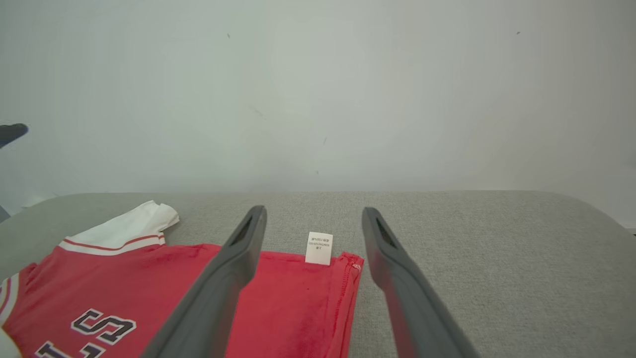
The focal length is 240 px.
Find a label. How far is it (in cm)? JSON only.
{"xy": [319, 241], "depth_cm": 24.7}
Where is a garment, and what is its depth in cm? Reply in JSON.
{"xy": [89, 302], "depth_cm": 23.7}
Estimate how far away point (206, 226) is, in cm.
33.3
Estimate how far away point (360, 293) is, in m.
0.224
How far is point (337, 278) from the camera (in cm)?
22.2
